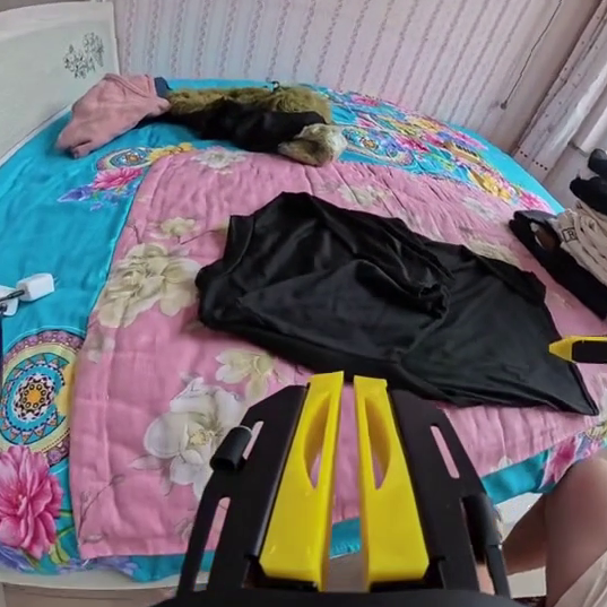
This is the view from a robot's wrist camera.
Is the point at (483, 407) nearer the camera than the point at (416, 215), or is it the reverse?

the point at (483, 407)

is the point at (308, 127) closer than 1900 millimetres to the camera
(yes/no)

yes

Give me the depth of the point at (158, 295). A rough figure will do.

roughly 430 millimetres

how far is it the point at (483, 407) to the point at (146, 317)
A rough figure will do.

roughly 483 millimetres

Report the point-to-point distance between the point at (200, 123) and the point at (308, 127). A rough figure will do.

roughly 337 millimetres

Which is further into the scene, the point at (248, 355) or the point at (200, 123)?

the point at (200, 123)

Can you tell how far the point at (146, 317) is from the camera? A rough figure will do.

roughly 397 millimetres

distance the point at (248, 355) and the point at (416, 215)
A rough figure will do.

roughly 588 millimetres

